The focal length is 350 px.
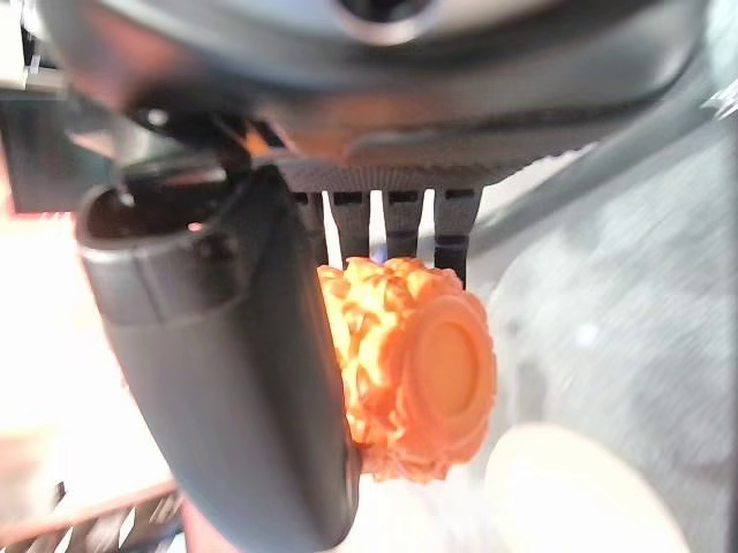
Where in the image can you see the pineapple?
(403, 369)

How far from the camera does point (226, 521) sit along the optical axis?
0.072 metres

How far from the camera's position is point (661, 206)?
0.779ft

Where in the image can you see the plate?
(575, 502)

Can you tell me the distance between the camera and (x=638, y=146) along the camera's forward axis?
244 mm

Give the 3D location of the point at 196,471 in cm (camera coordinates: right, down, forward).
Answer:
(-3.2, 3.6, 6.7)

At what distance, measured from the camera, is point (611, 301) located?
27.2 centimetres

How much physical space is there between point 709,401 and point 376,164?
0.300 meters

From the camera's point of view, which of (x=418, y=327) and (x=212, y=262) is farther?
(x=418, y=327)

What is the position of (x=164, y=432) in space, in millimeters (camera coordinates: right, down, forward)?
(-36, 26, 63)

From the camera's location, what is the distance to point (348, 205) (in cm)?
12.7

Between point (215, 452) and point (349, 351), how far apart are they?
43 millimetres

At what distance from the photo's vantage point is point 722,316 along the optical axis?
0.216 meters

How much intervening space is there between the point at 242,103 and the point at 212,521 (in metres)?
0.081

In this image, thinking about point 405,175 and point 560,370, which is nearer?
point 405,175

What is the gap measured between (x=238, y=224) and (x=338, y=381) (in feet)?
0.139

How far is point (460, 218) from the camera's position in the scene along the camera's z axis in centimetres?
11.5

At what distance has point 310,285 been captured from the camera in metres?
0.069
